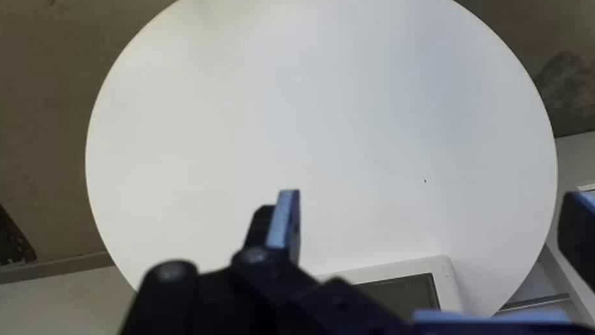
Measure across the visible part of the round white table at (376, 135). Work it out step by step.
True size ≈ 86.1 cm
Edge pixels: (91, 115), (555, 149)
Apparent size = sqrt((555 - 91)^2 + (149 - 115)^2) = 465 px
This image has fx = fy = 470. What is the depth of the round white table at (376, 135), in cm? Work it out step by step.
Distance = focal length * true size / apparent size = 470 * 86.1 / 465 = 87.0 cm
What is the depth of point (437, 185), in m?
0.912
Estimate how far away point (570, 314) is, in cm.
113.5
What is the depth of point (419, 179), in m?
0.908
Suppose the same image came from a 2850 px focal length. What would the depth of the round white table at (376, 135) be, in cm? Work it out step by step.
Distance = focal length * true size / apparent size = 2850 * 86.1 / 465 = 527.7 cm
